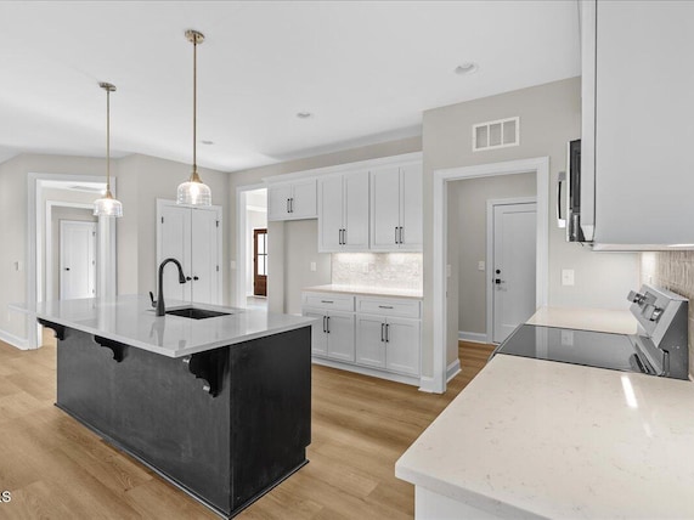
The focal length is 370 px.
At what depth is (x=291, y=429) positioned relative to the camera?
7.54ft

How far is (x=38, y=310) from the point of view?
2.70 m

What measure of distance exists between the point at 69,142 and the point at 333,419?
464 cm

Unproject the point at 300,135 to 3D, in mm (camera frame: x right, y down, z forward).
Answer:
(-523, -1428, 4304)

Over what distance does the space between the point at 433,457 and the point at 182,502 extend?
1.95 meters

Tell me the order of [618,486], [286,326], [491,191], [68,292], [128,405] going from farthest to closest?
[68,292] > [491,191] > [128,405] > [286,326] > [618,486]

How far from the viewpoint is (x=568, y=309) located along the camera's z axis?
100 inches

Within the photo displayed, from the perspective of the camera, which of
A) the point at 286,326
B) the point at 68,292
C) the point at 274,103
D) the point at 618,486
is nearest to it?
the point at 618,486

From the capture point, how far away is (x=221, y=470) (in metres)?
1.96

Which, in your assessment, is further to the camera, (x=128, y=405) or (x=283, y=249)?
(x=283, y=249)

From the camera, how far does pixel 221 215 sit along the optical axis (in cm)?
617

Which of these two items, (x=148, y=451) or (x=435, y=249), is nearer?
(x=148, y=451)

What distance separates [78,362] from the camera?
3.05 meters

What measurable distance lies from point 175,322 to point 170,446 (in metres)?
0.73

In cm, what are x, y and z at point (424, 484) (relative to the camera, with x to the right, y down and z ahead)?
(14, 39, 65)

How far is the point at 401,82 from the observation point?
295cm

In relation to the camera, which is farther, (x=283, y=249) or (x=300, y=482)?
(x=283, y=249)

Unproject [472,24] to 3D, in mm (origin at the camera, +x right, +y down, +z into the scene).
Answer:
(747, -1399, 2201)

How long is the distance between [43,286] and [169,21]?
4.93 meters

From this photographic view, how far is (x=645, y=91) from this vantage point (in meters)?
0.62

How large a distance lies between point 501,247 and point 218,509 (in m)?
4.52

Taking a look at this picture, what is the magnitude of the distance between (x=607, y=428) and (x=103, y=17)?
3003 mm

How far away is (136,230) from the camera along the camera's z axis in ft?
17.0
